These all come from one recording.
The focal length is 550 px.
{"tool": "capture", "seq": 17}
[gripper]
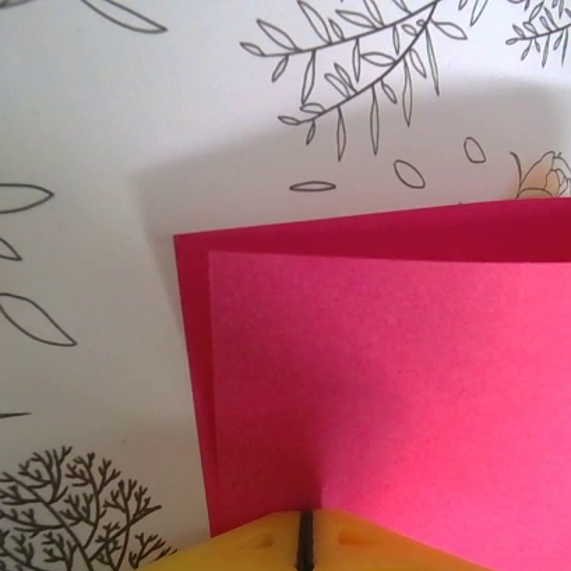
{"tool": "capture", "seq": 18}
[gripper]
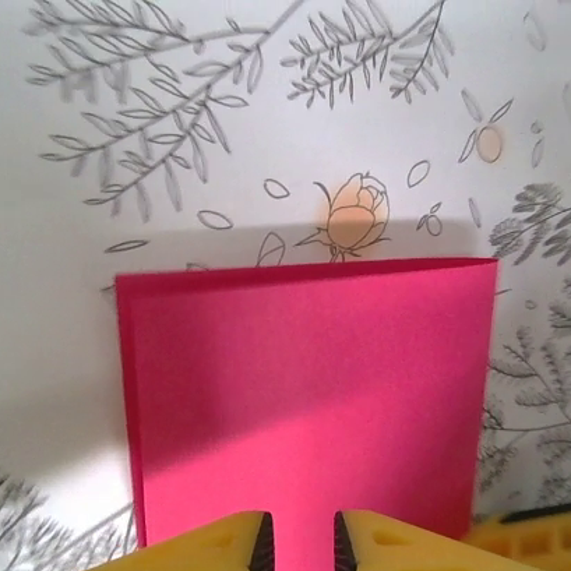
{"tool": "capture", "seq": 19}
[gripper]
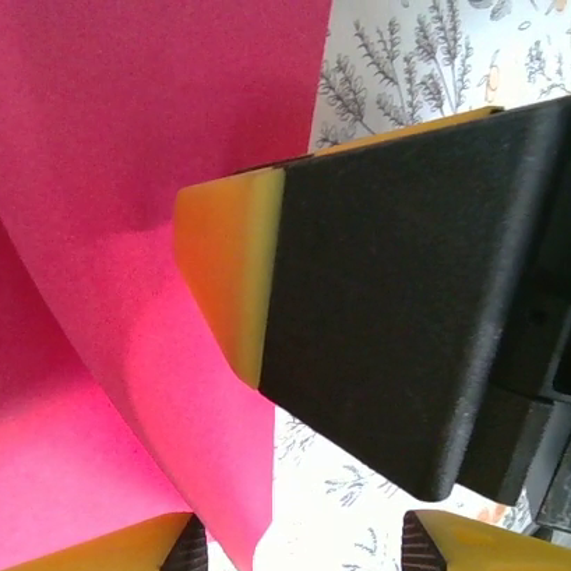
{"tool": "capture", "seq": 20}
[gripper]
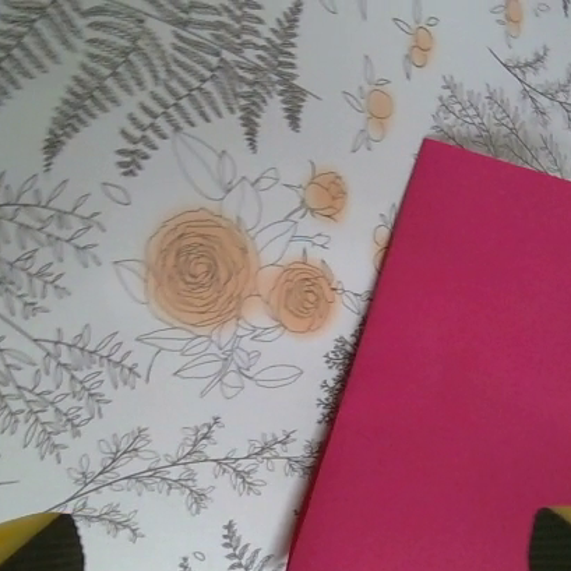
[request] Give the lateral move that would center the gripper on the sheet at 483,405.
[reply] Roughly 7.1 centimetres to the right for the sheet at 483,405.
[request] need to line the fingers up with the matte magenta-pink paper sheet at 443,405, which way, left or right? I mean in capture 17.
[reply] Going by the photo, right.
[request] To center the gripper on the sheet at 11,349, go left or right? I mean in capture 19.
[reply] Easy: left.
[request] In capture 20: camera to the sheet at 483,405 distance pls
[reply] That's 20.8 centimetres.
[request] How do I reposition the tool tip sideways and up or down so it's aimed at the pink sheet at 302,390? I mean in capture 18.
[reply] Needs 0.0 centimetres to the left and 0.9 centimetres up to point at the pink sheet at 302,390.
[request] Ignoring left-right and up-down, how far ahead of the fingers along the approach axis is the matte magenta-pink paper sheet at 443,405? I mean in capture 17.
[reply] That'd be 0.7 centimetres.
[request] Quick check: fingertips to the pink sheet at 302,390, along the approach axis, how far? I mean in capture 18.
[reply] That'd be 3.2 centimetres.
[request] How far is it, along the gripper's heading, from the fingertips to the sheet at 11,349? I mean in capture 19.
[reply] Close to 2.2 centimetres.
